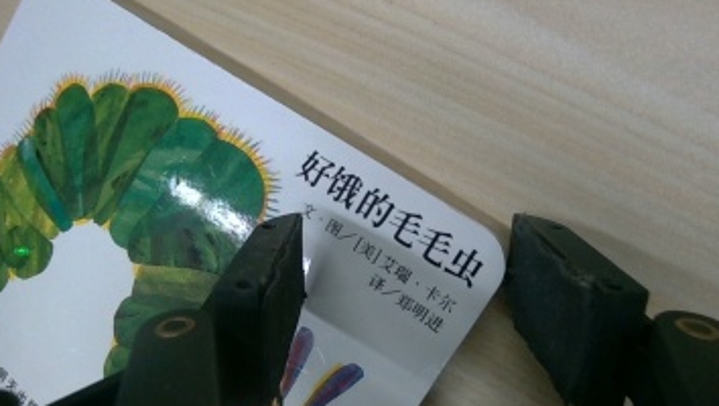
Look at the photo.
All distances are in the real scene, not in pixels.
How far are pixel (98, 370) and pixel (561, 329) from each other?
Just about 5.8 inches.

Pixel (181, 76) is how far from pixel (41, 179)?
Close to 2.8 inches.

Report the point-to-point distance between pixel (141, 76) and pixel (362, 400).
Approximately 5.1 inches.

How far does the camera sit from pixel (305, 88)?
Approximately 5.3 inches.

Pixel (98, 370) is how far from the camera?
Around 5.8 inches.

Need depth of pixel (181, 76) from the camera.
Pixel (181, 76) sits about 5.8 inches away.

